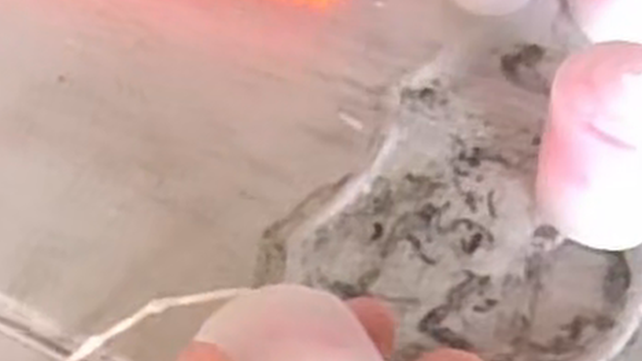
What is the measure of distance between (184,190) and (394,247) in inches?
2.24

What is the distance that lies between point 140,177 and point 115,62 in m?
0.040

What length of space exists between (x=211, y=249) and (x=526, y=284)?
3.22 inches

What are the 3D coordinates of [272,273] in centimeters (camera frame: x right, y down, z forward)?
(-1.2, 2.4, 27.4)

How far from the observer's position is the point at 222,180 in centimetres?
28.3

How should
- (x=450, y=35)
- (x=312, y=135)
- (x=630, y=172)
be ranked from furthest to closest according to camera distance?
(x=450, y=35)
(x=312, y=135)
(x=630, y=172)

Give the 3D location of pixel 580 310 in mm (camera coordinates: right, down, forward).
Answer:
(66, 33, 281)

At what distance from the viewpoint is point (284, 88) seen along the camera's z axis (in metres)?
0.302

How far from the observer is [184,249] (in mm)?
272

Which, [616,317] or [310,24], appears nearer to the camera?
[616,317]

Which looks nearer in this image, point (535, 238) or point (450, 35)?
point (535, 238)

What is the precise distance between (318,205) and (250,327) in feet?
0.282

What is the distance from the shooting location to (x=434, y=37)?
0.323 metres

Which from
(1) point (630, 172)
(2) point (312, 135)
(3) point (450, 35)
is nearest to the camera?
(1) point (630, 172)

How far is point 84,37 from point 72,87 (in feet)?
0.059

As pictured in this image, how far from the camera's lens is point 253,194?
0.283 metres

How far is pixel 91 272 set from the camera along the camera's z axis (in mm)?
266

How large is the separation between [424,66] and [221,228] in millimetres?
83

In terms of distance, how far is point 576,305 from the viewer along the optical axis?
0.925ft

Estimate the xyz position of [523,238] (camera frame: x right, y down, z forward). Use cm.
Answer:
(5.4, 1.5, 29.1)

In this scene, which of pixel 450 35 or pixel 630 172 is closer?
pixel 630 172

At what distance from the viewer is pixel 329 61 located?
310 millimetres

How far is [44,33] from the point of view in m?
0.303
